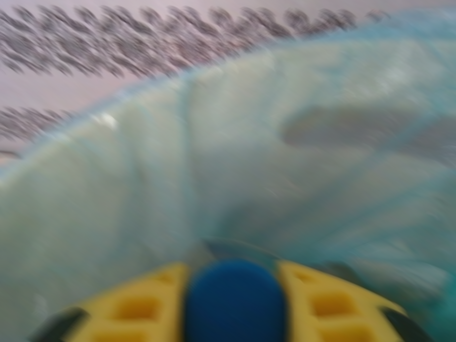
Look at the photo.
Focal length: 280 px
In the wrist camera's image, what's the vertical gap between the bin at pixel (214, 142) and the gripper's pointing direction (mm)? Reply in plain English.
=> About 34 millimeters up.
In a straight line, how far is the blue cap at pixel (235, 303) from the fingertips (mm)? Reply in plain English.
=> approx 18 millimeters
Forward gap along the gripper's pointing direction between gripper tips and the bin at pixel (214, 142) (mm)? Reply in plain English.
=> Something like 41 millimeters.
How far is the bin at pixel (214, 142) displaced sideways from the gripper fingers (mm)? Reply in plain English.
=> Maybe 6 millimeters left.
